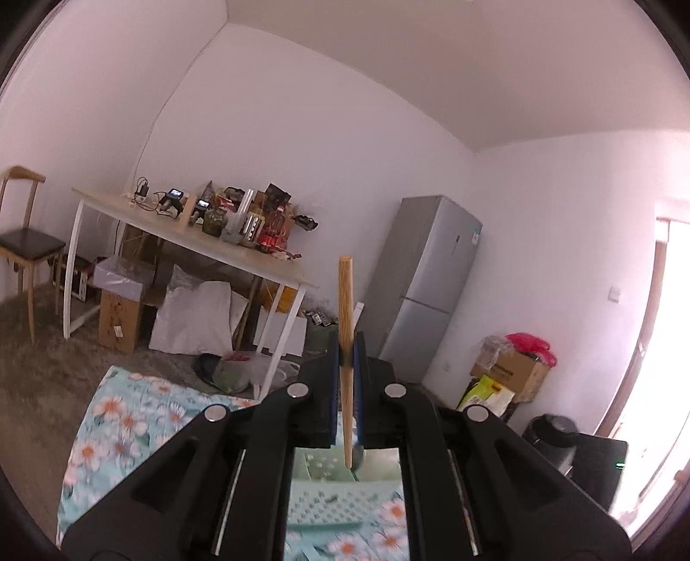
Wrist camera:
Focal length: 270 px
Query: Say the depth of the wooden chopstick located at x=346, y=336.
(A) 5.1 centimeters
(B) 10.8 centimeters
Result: (B)
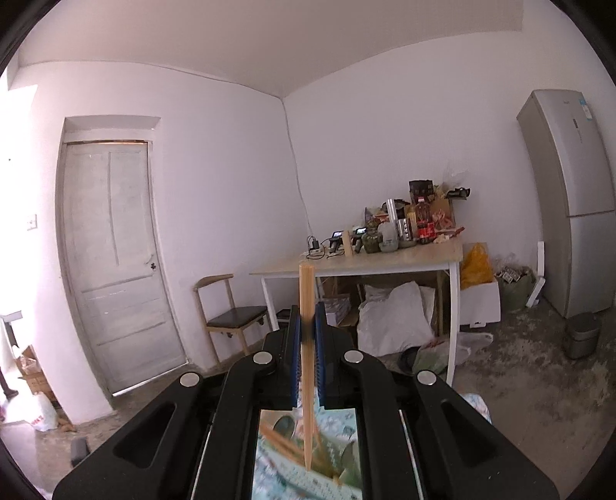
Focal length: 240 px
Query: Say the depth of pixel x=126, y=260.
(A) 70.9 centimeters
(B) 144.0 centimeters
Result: (B)
